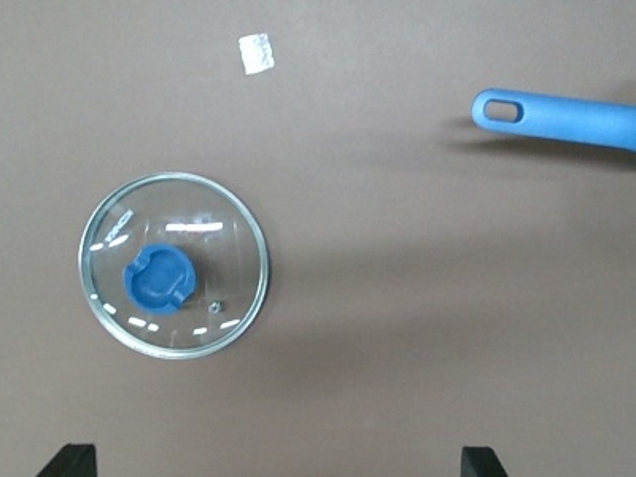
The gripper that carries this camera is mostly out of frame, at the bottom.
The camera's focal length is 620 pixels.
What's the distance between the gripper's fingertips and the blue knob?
0.375 m
